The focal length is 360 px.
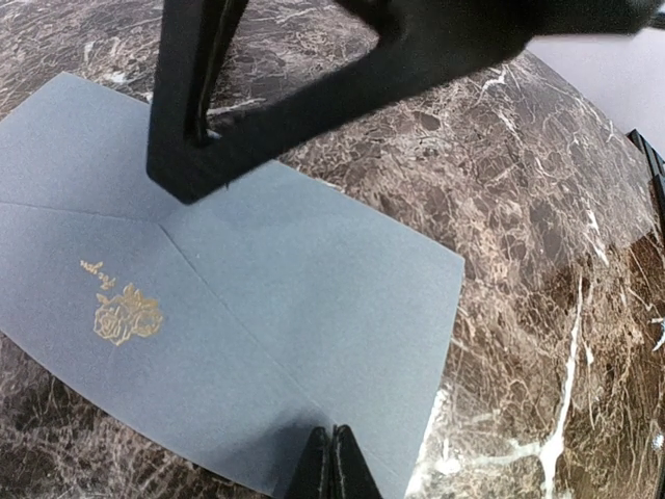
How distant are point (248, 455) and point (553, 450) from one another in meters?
0.122

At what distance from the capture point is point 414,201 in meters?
0.153

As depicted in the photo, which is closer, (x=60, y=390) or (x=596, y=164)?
(x=60, y=390)

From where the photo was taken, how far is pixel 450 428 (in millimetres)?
108

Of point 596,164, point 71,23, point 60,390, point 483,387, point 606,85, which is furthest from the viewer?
point 606,85

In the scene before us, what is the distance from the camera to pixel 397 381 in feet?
0.366

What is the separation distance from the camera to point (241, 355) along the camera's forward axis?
0.338 ft

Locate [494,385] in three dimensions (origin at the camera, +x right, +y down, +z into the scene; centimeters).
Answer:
(6.5, 5.2, 12.0)

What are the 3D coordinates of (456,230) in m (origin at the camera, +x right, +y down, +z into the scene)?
(0.059, -0.009, 0.152)

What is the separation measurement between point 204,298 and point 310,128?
0.222 ft

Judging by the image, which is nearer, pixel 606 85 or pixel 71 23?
pixel 71 23

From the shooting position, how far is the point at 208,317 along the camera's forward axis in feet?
0.345

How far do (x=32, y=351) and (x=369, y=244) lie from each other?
0.125 metres

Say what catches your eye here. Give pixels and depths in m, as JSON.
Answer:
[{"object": "gold rose", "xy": [128, 313], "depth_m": 0.099}]

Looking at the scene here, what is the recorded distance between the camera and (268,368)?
0.103m

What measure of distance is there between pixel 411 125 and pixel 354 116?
5.27 inches

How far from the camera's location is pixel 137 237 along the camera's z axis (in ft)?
0.362

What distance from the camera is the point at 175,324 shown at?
0.101 meters
